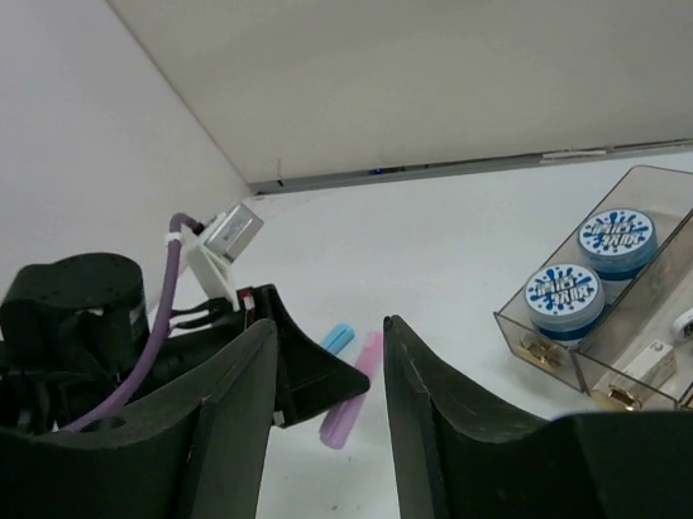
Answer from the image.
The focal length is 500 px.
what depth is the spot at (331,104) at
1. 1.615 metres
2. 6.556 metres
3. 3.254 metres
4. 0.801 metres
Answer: 4
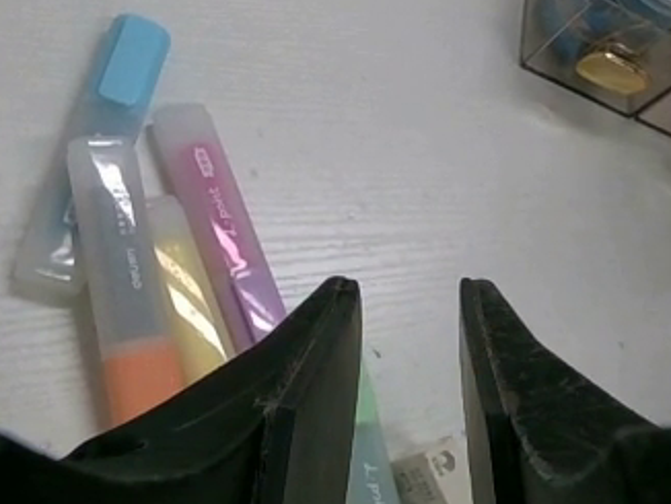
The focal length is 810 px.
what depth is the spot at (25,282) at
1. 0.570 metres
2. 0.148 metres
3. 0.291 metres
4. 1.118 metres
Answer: 3
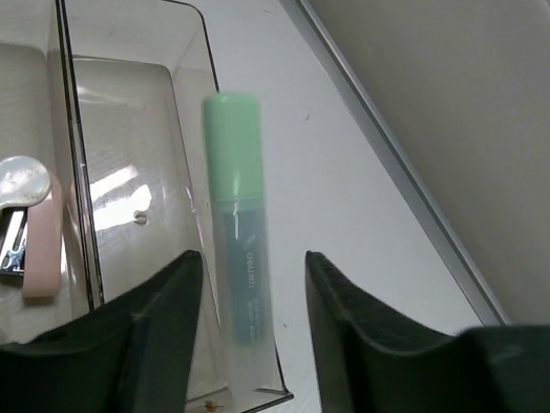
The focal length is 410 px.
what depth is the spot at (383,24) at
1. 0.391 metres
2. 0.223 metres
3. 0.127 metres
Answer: 1
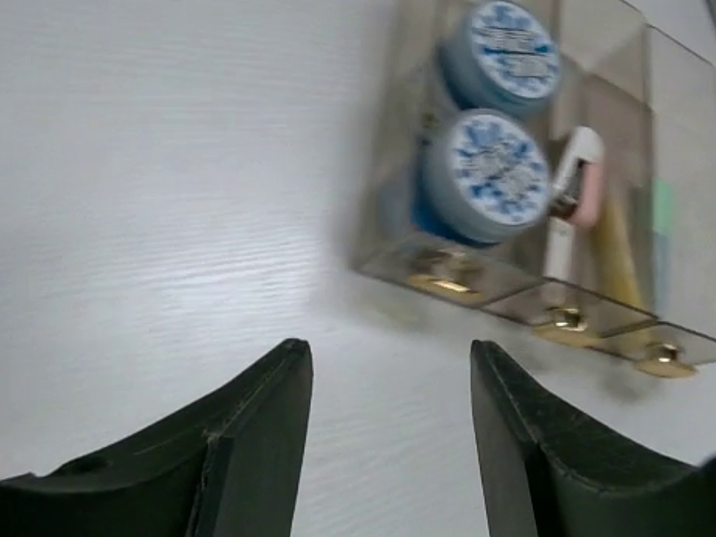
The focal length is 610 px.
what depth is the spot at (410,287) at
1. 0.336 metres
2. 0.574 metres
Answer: 1
